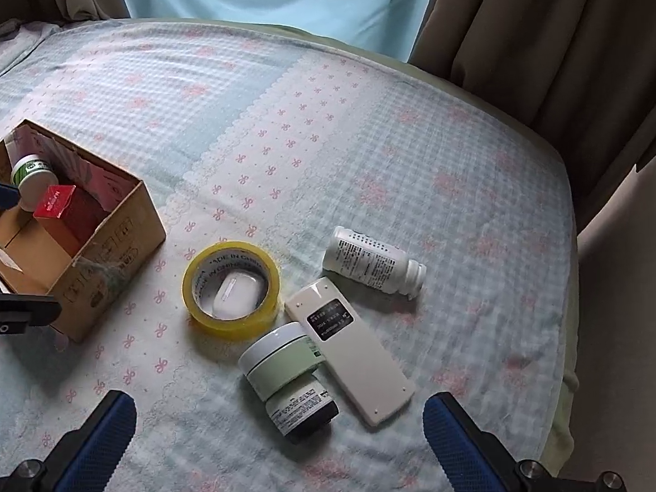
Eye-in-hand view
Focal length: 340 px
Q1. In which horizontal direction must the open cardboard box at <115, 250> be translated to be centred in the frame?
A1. right

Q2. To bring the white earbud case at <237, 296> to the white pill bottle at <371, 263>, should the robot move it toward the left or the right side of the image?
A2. right

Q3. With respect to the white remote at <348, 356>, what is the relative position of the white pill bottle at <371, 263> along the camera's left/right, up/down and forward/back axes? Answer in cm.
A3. right by 2.6 centimeters, then up by 9.1 centimeters, then forward by 1.2 centimeters

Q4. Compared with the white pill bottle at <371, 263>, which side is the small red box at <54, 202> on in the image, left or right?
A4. left

